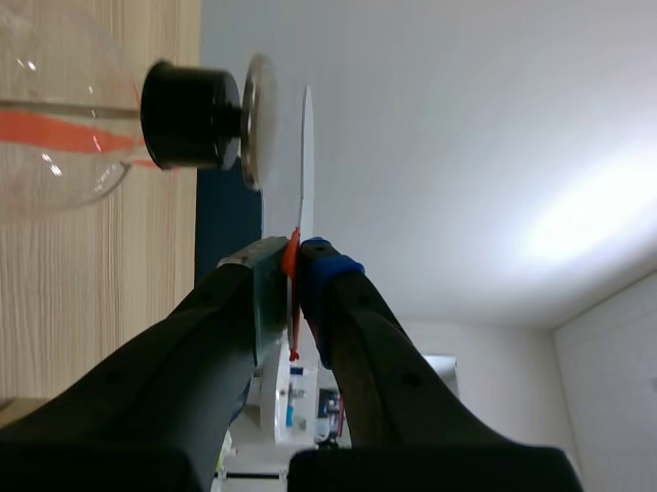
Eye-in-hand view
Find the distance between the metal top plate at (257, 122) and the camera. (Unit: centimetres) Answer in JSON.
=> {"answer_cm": 14}
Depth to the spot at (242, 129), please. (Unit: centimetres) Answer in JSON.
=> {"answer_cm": 13}
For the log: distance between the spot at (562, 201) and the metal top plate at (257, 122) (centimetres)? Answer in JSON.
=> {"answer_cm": 168}
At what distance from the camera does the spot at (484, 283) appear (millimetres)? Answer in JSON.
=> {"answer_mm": 2206}
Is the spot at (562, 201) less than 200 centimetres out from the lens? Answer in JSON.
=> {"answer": true}
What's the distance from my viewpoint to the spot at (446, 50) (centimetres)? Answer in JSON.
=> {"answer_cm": 104}
